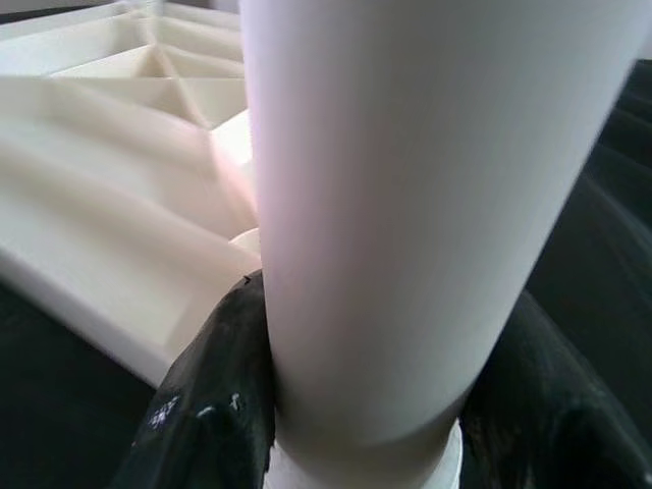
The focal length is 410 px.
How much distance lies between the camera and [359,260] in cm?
5.0

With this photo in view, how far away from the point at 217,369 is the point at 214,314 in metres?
0.012

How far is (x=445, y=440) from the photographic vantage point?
71 mm

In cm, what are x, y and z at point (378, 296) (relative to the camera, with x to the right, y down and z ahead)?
(0.7, 0.7, 5.1)

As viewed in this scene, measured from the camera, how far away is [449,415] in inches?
2.58

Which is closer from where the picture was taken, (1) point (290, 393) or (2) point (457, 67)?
(2) point (457, 67)

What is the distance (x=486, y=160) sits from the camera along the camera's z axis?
0.049 metres

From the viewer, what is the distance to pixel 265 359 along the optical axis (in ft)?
0.214

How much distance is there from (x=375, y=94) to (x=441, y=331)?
1.20 inches

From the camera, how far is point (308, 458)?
0.238 feet

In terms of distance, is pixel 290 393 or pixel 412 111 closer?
pixel 412 111

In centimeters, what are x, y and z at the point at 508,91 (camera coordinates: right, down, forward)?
(2.0, -1.6, 4.4)

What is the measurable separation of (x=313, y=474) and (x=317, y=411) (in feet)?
0.060

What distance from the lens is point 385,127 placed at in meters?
0.047

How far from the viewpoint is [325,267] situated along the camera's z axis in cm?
5.1

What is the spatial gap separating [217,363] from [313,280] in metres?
0.021

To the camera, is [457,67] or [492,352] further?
[492,352]

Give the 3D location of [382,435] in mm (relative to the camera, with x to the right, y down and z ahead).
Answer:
(9, 30, 63)

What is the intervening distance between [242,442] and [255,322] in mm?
18

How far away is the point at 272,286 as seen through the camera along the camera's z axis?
0.060 meters
